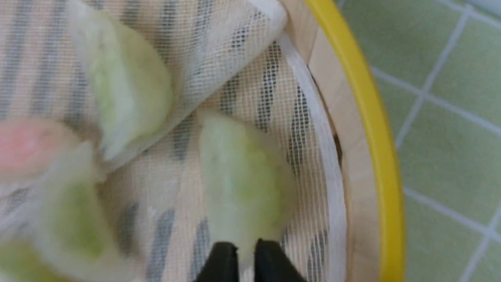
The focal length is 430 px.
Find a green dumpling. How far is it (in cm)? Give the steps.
Pixel: (245, 187)
Edges: (204, 193), (294, 181)
Size in the image = √((294 − 204)² + (193 − 181)²) = 91 px
True size ≈ 2.9 cm
Depth = focal length × true size / size in the image = 430 × 2.9 / 91 = 13.7 cm
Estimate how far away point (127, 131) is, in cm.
13.2
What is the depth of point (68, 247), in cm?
13.5
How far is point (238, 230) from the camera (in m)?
0.13
